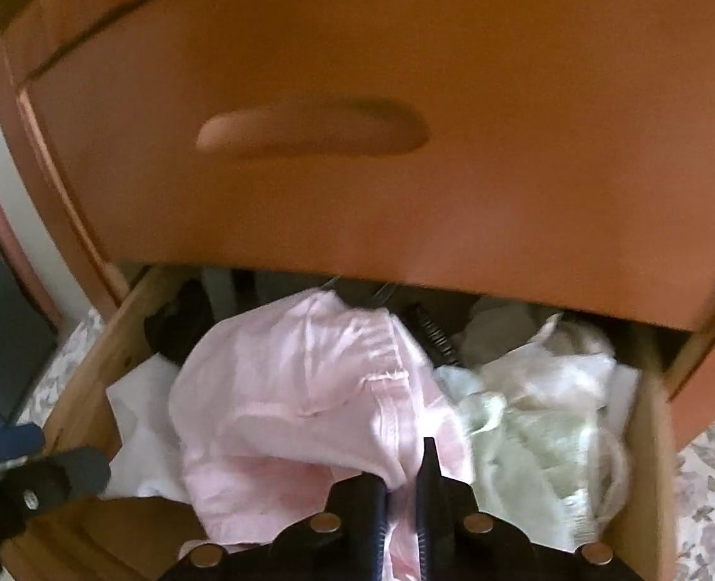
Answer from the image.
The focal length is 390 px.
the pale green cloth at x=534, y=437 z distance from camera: 148 mm
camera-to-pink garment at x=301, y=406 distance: 114 mm
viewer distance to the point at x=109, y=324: 244 mm
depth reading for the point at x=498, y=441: 152 mm
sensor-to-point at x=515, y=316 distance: 216 mm
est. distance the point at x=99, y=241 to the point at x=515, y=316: 283 mm
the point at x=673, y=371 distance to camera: 155 mm
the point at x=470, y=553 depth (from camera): 60 mm
